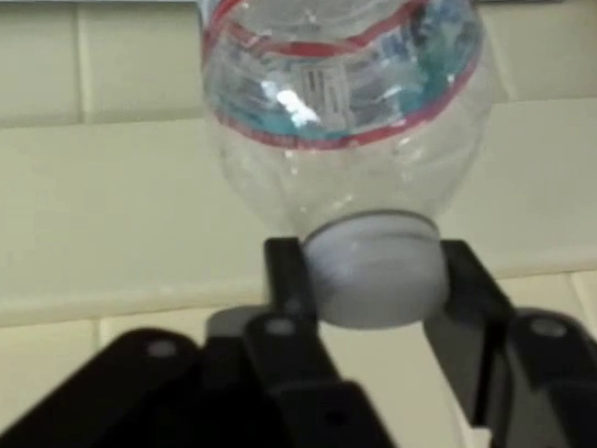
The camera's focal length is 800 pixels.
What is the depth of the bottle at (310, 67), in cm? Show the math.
Physical size ≈ 6.1 cm
Edges: (203, 74), (483, 57)
Apparent size = √((483 − 203)² + (74 − 57)²) = 281 px
Distance = focal length × physical size ÷ apparent size = 800 × 6.1 ÷ 281 = 17.4 cm
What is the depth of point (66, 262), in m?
0.382
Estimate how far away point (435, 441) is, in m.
0.373
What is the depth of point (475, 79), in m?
0.173
